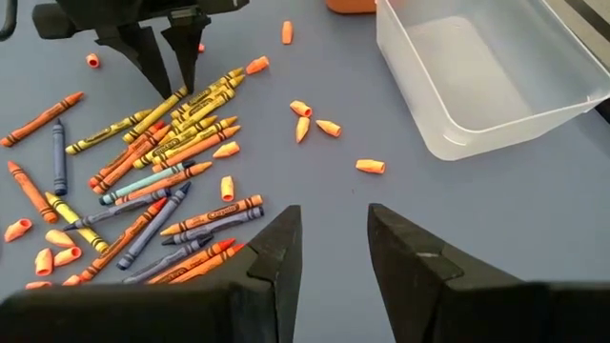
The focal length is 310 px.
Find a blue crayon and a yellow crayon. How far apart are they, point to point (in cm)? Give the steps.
Blue crayon: pixel (174, 200), depth ≈ 27.8 cm
Yellow crayon: pixel (140, 128), depth ≈ 31.4 cm
Gap in the image plane ≈ 8.6 cm
Depth gap = 31.4 − 27.8 = 3.6 cm
Total distance = √(gap in the image plane² + depth gap²) = √(8.6² + 3.6²) = 9.3 cm
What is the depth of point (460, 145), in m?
0.240
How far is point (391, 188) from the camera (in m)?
0.273
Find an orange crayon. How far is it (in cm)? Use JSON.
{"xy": [50, 215], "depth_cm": 28.0}
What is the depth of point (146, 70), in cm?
30.9
